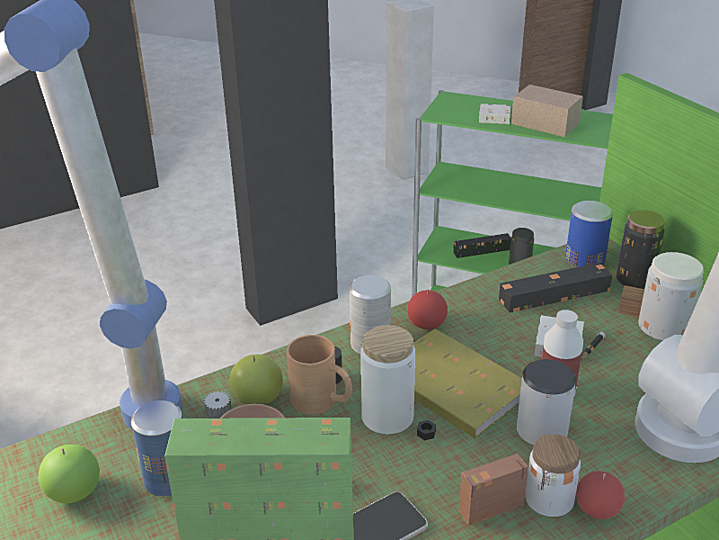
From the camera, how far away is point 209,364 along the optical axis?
9.477 ft

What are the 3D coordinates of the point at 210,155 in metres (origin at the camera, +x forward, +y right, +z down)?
(4.138, -0.685, -0.528)

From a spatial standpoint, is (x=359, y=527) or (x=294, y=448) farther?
(x=359, y=527)

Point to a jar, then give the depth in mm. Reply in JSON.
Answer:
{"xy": [553, 475], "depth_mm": 1143}

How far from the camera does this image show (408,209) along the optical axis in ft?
12.137

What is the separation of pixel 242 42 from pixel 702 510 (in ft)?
5.483

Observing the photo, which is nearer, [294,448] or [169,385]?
[294,448]

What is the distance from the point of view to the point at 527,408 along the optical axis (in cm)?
126.6

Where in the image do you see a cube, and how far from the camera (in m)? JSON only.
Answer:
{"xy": [631, 301], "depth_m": 1.537}

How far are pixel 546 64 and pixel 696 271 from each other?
303.0 centimetres

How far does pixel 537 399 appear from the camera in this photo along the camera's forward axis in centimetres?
124.3

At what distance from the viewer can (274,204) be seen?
283.8 cm

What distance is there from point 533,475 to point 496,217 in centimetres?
253.9

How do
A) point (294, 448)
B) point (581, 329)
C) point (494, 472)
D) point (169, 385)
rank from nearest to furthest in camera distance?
point (294, 448)
point (494, 472)
point (169, 385)
point (581, 329)

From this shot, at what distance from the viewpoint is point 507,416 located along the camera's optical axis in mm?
1348

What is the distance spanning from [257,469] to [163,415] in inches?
12.72

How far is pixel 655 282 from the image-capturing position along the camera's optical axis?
1.445 metres

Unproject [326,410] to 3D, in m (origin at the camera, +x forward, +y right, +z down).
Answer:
(1.362, -0.050, 0.213)

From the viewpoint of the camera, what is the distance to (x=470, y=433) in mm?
1311
